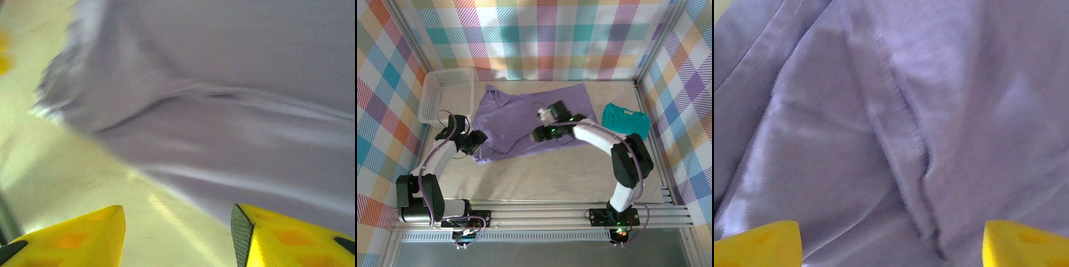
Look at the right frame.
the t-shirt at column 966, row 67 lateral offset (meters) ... 0.042 right
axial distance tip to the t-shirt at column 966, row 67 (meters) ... 0.113
